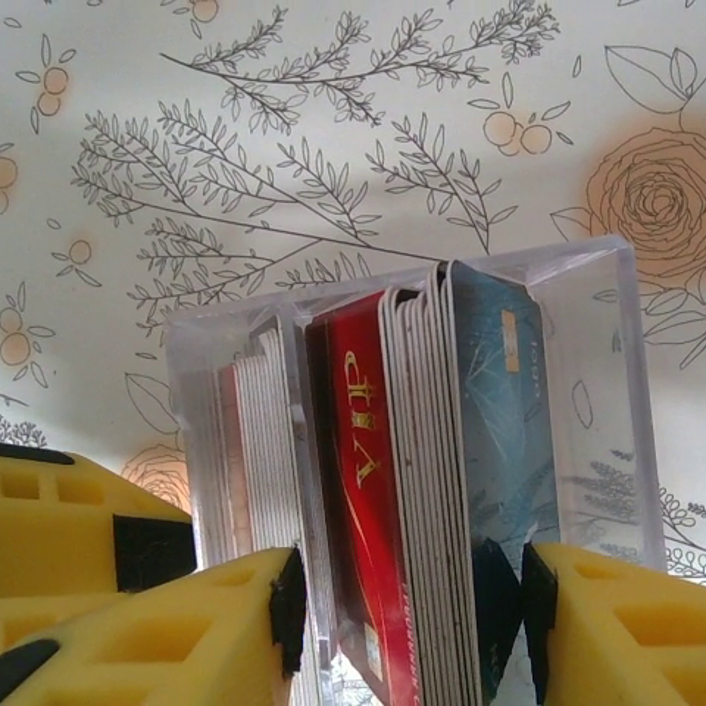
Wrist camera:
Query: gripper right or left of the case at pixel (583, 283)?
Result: Left
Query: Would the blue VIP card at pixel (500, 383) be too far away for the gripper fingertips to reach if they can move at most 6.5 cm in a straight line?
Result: No
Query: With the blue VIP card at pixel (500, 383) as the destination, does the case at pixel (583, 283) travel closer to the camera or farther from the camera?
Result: Closer
